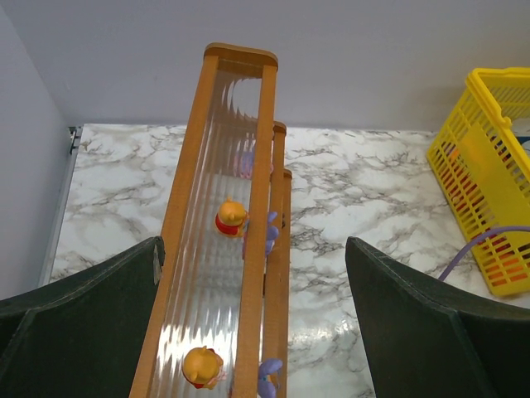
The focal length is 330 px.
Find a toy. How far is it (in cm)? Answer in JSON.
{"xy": [203, 364], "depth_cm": 23.1}
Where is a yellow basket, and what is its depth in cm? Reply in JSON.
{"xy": [479, 162], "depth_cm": 66.4}
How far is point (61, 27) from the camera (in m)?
0.551
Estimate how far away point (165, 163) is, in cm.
70.9
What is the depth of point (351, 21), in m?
0.601
